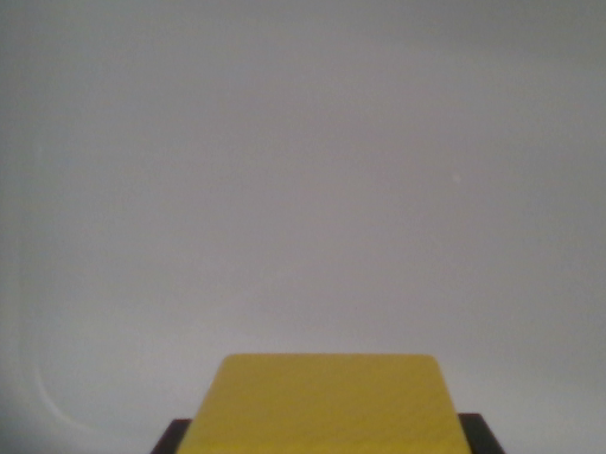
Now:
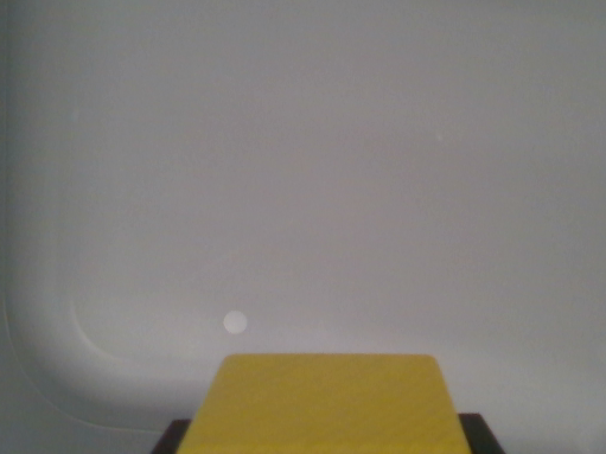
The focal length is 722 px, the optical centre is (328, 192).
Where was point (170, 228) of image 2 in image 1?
[146, 280]
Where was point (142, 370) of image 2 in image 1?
[115, 442]
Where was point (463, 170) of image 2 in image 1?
[484, 215]
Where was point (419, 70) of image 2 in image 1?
[433, 101]
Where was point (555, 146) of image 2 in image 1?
[592, 189]
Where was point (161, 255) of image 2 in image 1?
[137, 311]
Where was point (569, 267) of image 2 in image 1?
out of view
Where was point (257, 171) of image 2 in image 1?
[247, 215]
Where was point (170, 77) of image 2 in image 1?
[146, 108]
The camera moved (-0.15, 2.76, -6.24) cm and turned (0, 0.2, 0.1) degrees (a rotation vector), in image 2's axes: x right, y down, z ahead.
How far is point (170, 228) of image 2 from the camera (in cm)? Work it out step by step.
Match in image 1: (146, 280)
Lens distortion: small
Corrected for the turn = (146, 280) rotated by (0, -0.2, -0.1) degrees = (143, 280)
Shift in y = 280 − 228 = 52 px
Pixels from centre = 280 − 192 = 88 px
Depth = (focal length × move down − pixels from centre × move ahead) / shift = (722 × 2.76 − 88 × (-6.24)) / 52 = (1992.72 − (-549.12)) / 52 = 2541.84 / 52 = 48.9 cm
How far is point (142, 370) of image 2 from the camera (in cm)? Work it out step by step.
Match in image 1: (115, 442)
Lens distortion: small
Corrected for the turn = (115, 442) rotated by (0, -0.2, -0.1) degrees = (113, 443)
Shift in y = 443 − 370 = 73 px
Pixels from centre = 443 − 192 = 251 px
Depth = (focal length × move down − pixels from centre × move ahead) / shift = (722 × 2.76 − 251 × (-6.24)) / 73 = (1992.72 − (-1566.24)) / 73 = 3558.96 / 73 = 48.8 cm
